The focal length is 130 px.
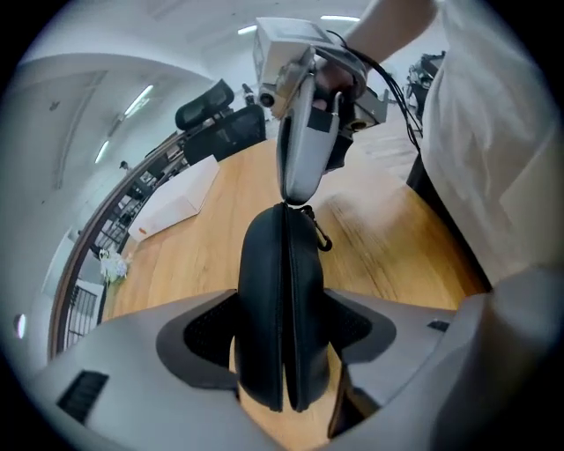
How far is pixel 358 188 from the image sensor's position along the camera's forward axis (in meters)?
0.189

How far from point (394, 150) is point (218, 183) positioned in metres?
2.172

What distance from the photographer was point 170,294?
176 millimetres

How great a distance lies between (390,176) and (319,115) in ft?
0.625

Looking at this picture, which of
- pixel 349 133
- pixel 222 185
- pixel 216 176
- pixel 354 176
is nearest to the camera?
pixel 349 133

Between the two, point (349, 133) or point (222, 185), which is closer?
point (349, 133)

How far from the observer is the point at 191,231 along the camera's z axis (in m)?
0.259

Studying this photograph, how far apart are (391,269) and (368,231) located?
0.051m

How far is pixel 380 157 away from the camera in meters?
1.326

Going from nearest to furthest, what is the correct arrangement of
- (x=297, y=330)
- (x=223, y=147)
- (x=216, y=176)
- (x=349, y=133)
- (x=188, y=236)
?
1. (x=297, y=330)
2. (x=349, y=133)
3. (x=188, y=236)
4. (x=216, y=176)
5. (x=223, y=147)

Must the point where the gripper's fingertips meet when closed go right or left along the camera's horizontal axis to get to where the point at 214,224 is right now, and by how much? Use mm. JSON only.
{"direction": "left", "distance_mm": 137}

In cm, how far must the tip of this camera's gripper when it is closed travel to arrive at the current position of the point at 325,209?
12.2

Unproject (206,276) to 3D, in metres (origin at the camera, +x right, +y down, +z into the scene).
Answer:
(-0.111, 0.077, 0.178)

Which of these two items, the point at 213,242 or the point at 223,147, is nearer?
the point at 213,242

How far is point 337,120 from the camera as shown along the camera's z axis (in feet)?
0.266

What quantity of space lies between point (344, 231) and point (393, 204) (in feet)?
0.280

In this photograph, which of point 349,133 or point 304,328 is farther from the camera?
point 349,133

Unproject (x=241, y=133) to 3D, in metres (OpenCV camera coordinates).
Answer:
(-0.194, -0.457, 0.574)

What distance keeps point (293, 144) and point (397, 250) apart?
0.151m

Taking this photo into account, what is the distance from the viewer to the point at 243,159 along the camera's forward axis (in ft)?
1.338

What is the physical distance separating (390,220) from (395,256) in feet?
0.163

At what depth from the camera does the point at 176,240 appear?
25.8 cm

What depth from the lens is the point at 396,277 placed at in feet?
0.341

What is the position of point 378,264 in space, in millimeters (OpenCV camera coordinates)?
(102, 41, 118)

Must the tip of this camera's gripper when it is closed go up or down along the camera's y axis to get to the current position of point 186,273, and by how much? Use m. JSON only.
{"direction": "down", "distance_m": 0.029}

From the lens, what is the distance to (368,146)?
1.529m

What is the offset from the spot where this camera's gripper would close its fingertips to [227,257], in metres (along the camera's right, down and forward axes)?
(-0.086, -0.005, 0.077)
